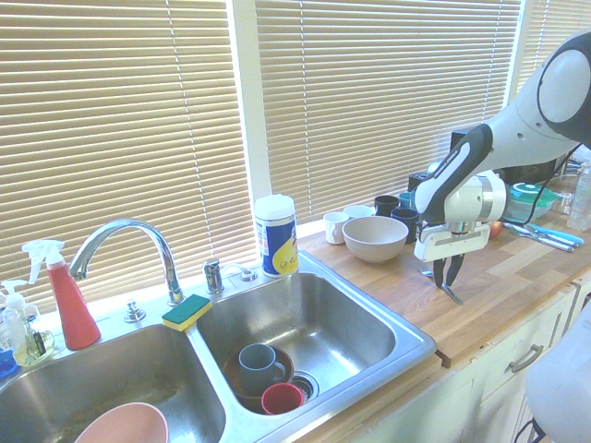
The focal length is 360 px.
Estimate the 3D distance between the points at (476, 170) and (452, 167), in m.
0.045
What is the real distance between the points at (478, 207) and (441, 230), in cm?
14.8
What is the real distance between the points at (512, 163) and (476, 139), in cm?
6.5
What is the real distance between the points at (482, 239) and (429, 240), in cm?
16.5
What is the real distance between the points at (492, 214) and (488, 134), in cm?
21.3
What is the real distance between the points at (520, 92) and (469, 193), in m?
0.230
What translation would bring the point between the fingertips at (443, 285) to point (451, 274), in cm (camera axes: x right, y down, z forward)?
1.6, -3.0, -0.7
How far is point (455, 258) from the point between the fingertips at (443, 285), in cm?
8.1
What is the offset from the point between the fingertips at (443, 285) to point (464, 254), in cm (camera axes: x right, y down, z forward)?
3.6, -8.4, -3.6
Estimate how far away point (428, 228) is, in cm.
83.7
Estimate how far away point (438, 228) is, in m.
0.848
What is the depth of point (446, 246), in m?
0.861
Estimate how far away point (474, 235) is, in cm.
88.4
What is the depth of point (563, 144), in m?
0.501
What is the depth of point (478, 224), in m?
0.843
